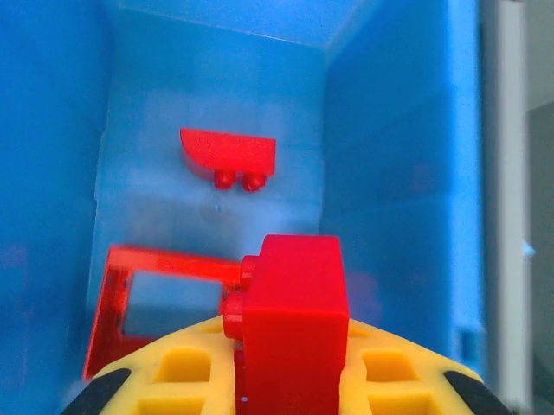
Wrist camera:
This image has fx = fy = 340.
Relative to the camera, the point at 334,167 sits at a depth of nineteen centimetres.
The direct distance between the point at 366,322 and the point at 331,244 works out to eight centimetres.
In camera coordinates, the point at 282,84 has a depth of twenty-one centimetres.
The depth of the point at 366,322 is fifteen centimetres.
The depth of the point at 49,255 is thirteen centimetres.
The camera is separated from the point at 35,219 by twelve centimetres.
Measured in 3D, the distance from the point at 51,354 to the point at 282,84 is eighteen centimetres.
Checking the point at 51,354 against the point at 331,244, the farther from the camera turns out to be the point at 51,354.
